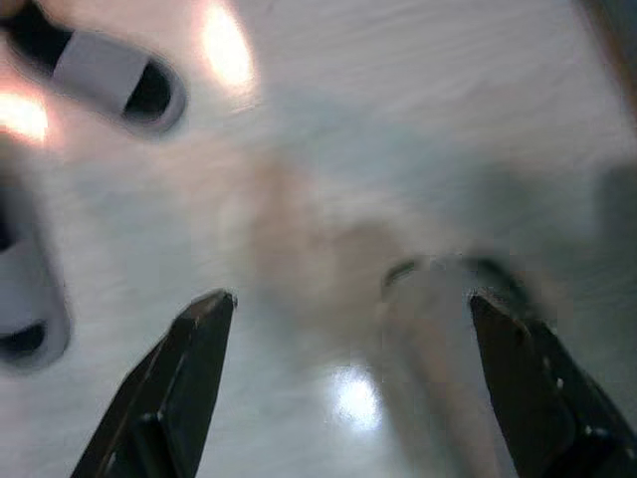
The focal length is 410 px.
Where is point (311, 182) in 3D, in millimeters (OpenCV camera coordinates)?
(-13, -70, 533)

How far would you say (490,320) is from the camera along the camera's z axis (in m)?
0.10

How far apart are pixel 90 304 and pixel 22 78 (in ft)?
1.10

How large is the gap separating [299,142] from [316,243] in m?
0.14

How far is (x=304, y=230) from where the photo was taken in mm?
527

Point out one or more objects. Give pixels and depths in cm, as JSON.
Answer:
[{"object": "floor", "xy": [418, 120], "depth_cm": 53.6}]

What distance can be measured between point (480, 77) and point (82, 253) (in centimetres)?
58.0

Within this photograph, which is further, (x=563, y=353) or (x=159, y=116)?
(x=159, y=116)

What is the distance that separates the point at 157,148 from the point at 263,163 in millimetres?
146

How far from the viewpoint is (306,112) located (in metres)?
0.54

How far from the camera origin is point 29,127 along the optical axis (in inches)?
21.89

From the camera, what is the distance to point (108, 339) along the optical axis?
51.6 cm

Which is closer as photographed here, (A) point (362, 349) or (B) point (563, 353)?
(B) point (563, 353)

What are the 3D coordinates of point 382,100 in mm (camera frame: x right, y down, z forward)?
(82, -182, 541)

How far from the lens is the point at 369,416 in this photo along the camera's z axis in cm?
49.2

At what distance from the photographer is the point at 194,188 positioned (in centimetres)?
53.7

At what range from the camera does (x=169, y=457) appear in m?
0.07
